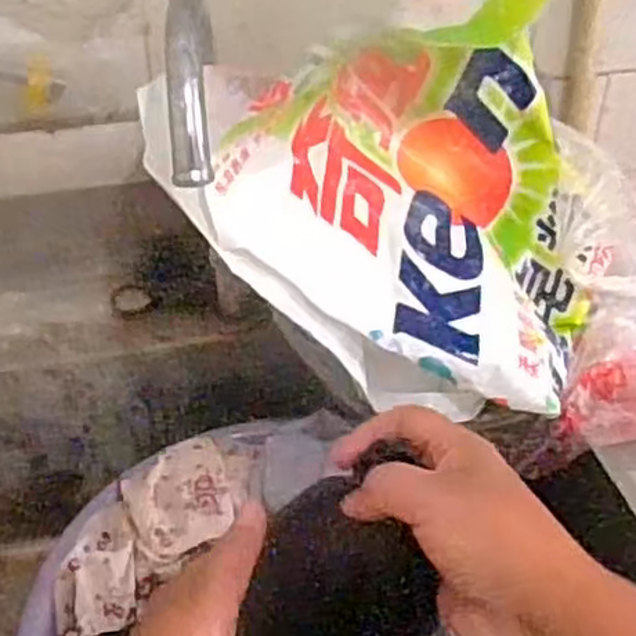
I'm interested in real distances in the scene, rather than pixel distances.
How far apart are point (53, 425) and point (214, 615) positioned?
324 mm

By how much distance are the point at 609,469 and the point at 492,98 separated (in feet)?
0.851

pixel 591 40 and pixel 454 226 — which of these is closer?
pixel 454 226

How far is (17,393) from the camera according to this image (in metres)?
0.644

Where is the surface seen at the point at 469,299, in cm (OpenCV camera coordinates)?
(9.9, -1.2, 57.1)

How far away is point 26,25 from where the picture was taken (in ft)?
1.981

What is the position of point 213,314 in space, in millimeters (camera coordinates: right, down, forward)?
(-81, -3, 675)

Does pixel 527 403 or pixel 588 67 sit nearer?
pixel 527 403

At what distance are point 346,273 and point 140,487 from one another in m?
0.203

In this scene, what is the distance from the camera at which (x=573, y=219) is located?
611 mm

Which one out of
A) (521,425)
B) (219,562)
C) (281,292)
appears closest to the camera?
(219,562)

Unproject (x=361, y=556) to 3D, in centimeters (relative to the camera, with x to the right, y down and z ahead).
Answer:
(2.8, 15.1, 55.1)

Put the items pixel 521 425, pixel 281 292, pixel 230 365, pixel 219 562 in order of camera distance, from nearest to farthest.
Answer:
pixel 219 562 → pixel 281 292 → pixel 521 425 → pixel 230 365

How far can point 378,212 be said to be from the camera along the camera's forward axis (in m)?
0.579

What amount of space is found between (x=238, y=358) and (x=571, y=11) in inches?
14.74

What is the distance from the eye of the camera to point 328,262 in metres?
0.553

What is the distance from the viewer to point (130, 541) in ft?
1.841

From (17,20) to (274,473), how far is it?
36.5cm

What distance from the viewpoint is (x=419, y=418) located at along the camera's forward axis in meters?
0.434

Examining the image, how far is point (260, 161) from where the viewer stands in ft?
1.757

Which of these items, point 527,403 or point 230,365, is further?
point 230,365

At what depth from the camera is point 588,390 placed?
1.941 ft

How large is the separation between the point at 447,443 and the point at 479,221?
0.862 ft
